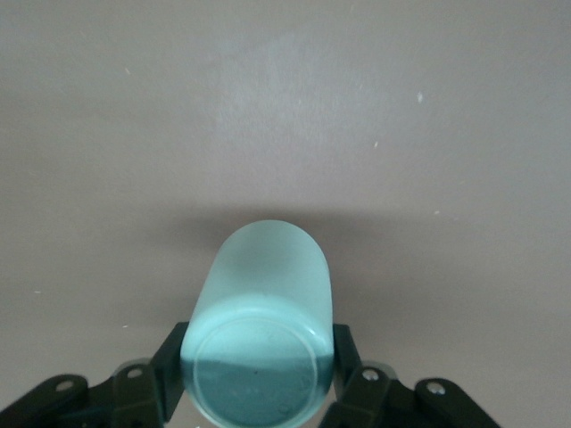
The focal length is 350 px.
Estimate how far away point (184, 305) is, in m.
0.25
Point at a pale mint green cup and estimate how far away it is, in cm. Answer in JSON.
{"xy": [256, 351], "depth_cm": 11.9}
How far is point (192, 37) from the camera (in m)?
0.23
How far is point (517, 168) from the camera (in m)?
0.23
